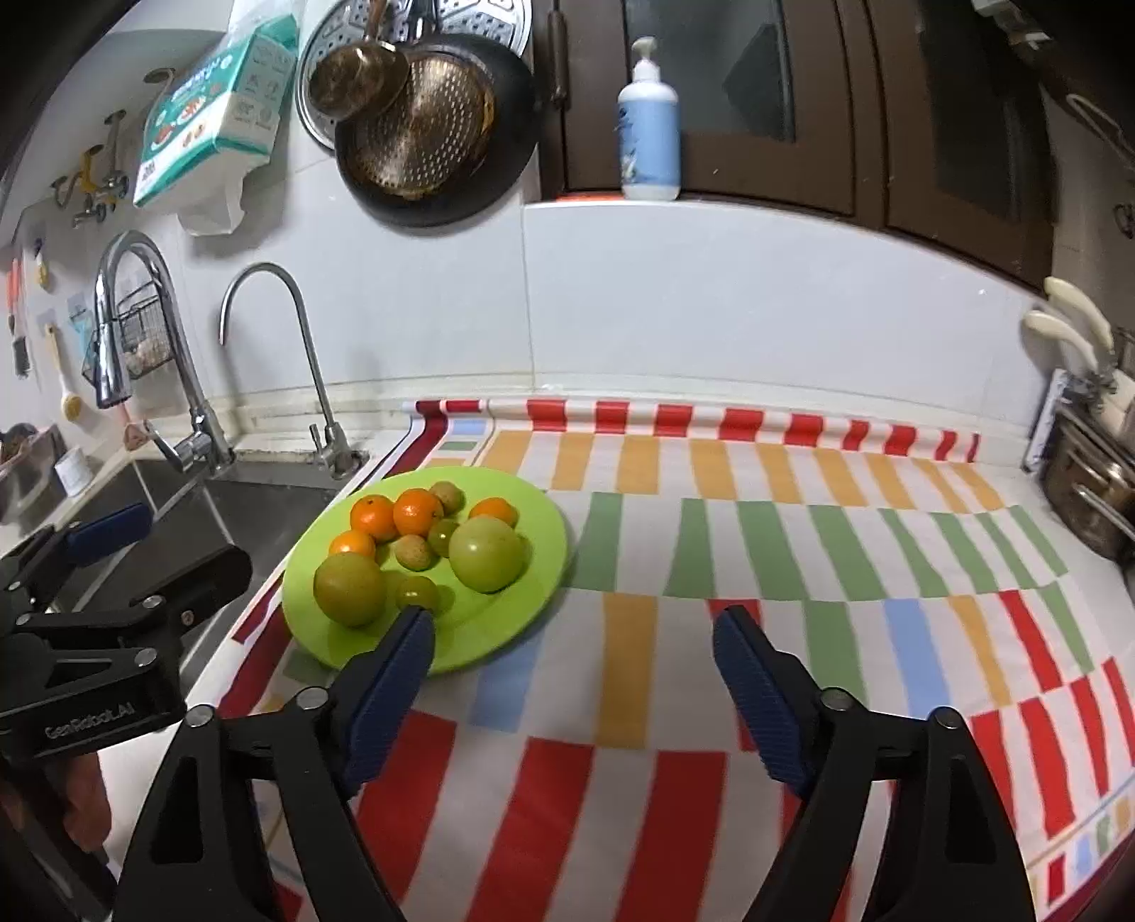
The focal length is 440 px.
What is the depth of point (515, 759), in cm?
19.2
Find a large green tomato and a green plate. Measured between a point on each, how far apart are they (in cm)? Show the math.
Large green tomato: at (486, 552), depth ~ 26.8 cm
Green plate: at (474, 625), depth ~ 25.3 cm
Offset across the image ~ 4.4 cm
Depth offset = 26.8 - 25.3 = 1.5 cm
Straight-line distance = sqrt(offset across the image**2 + depth offset**2) = sqrt(4.4**2 + 1.5**2) = 4.6 cm
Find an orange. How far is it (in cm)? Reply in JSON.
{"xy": [416, 510], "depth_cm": 31.2}
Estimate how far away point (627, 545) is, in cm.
32.5
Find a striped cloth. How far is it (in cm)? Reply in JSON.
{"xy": [585, 773], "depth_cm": 18.5}
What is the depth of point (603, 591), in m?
0.289
